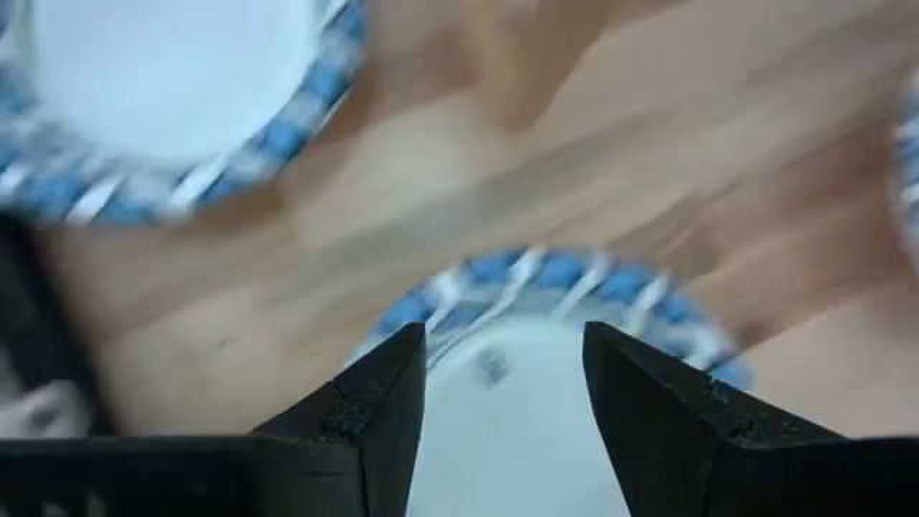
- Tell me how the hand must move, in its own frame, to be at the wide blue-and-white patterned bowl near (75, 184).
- 15.5 centimetres left, 2.5 centimetres up and 7.4 centimetres forward.
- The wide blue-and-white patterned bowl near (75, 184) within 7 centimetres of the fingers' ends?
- Nope.
